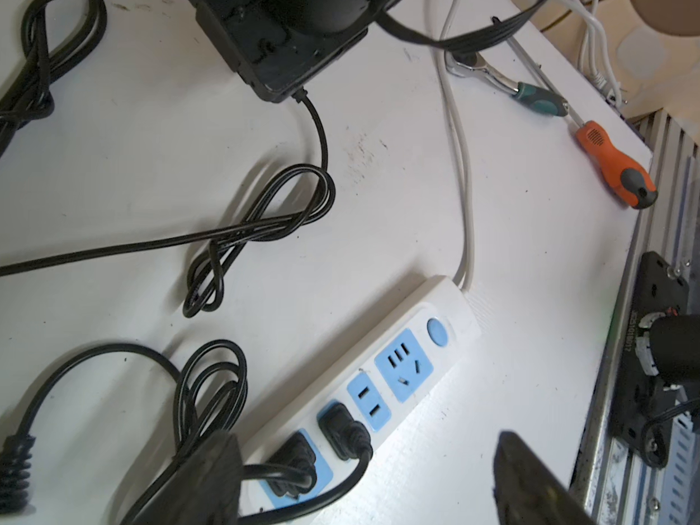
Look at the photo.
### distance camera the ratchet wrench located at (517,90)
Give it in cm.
36.8 cm

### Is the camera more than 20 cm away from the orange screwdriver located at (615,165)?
Yes

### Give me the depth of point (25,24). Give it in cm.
22.0 cm

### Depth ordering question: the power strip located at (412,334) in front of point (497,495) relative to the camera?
No

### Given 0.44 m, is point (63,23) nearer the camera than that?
Yes

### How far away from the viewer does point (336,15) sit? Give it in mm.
150 mm

